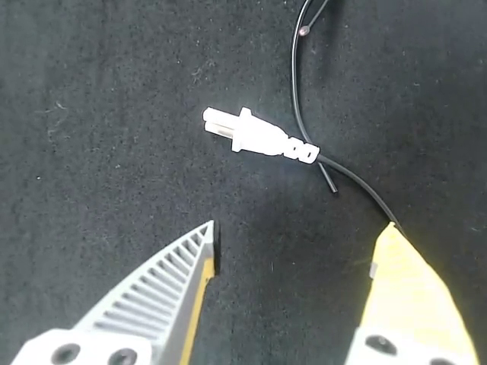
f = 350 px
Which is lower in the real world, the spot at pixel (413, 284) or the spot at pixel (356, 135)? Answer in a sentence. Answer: The one that's lower is the spot at pixel (356, 135).
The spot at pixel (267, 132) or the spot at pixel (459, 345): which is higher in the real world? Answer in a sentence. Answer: The one that's higher is the spot at pixel (459, 345).
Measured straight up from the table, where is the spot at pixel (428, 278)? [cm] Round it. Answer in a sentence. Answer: Relative to the table, the height of the spot at pixel (428, 278) is 7 cm.
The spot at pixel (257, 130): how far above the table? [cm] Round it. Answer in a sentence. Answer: Relative to the table, the height of the spot at pixel (257, 130) is 2 cm.
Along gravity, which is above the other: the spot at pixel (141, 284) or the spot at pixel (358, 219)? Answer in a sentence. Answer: Of the spot at pixel (141, 284) and the spot at pixel (358, 219), the spot at pixel (141, 284) is higher.
